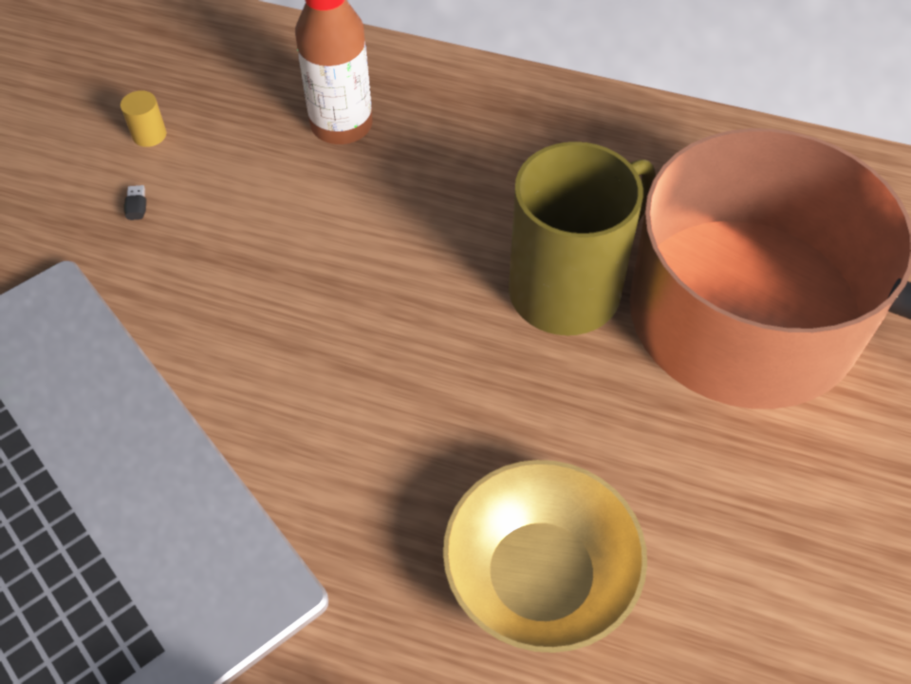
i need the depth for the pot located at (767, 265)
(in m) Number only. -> 0.76
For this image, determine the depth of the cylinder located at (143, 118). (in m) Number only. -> 0.81
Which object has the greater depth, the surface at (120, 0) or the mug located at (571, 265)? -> surface at (120, 0)
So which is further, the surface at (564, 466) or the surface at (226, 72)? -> surface at (226, 72)
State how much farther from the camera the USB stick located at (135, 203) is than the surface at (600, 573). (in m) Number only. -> 0.16
